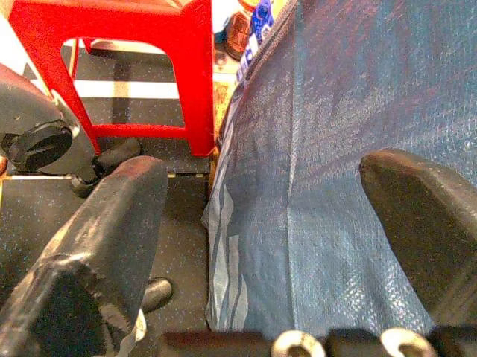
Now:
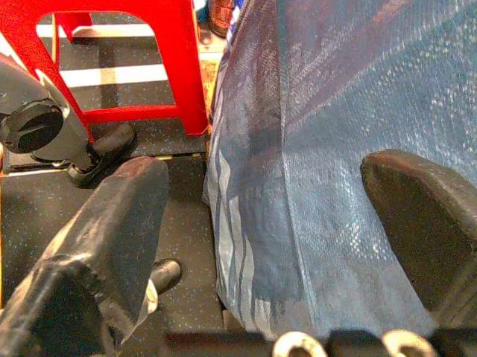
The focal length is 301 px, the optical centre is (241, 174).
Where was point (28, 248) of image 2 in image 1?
[22, 253]
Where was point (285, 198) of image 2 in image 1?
[286, 253]
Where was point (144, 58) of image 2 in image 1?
[159, 75]
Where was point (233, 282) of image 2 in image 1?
[225, 316]
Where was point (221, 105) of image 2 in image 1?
[230, 139]
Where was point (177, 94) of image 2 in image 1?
[187, 118]
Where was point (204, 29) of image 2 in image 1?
[220, 50]
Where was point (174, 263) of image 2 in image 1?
[166, 283]
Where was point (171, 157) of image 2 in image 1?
[174, 175]
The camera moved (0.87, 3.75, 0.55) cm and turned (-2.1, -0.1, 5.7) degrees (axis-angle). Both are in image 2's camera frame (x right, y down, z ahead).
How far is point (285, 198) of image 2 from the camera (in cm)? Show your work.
In image 1: (286, 253)
Lens distortion: small
Without the rotation = (286, 253) rotated by (2.1, 0.1, -5.7) degrees = (293, 237)
Disparity in y = 237 - 198 = 39 px
Pixels from centre = 237 - 174 = 63 px
Depth = (focal length * move down - pixels from centre * move ahead) / disparity = (301 * 3.75 - 63 * 0.55) / 39 = (1128.75 - 34.65) / 39 = 1094.1 / 39 = 28.1 cm
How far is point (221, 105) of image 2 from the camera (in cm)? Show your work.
In image 1: (230, 139)
Lens distortion: small
Without the rotation = (230, 139) rotated by (2.1, 0.1, -5.7) degrees = (226, 129)
Disparity in y = 129 - 105 = 24 px
Pixels from centre = 129 - 174 = -45 px
Depth = (focal length * move down - pixels from centre * move ahead) / disparity = (301 * 3.75 - (-45) * 0.55) / 24 = (1128.75 - (-24.75)) / 24 = 1153.5 / 24 = 48.1 cm
